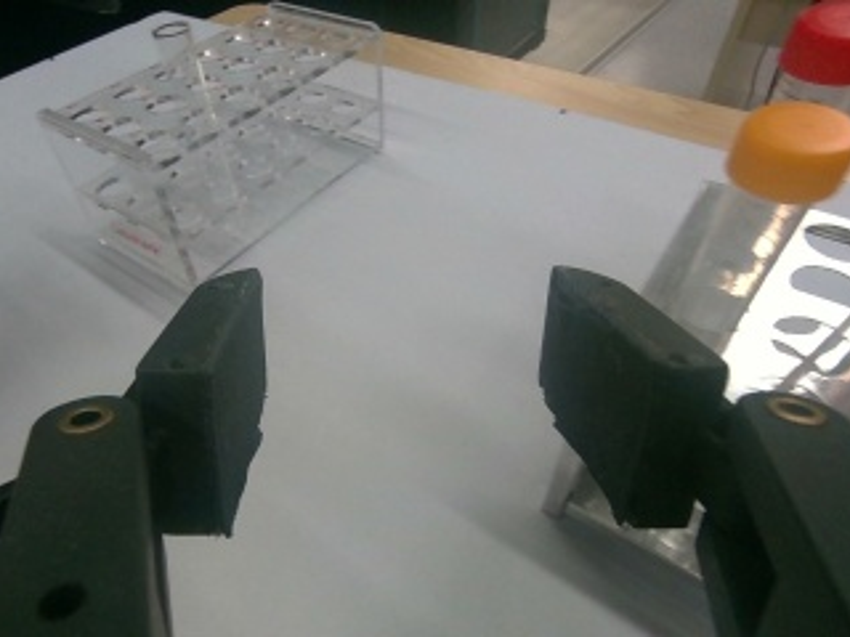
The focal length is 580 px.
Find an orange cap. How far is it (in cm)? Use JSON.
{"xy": [800, 139], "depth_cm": 11.0}
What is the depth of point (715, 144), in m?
0.38
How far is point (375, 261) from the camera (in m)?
0.28
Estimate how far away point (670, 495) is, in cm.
7.8
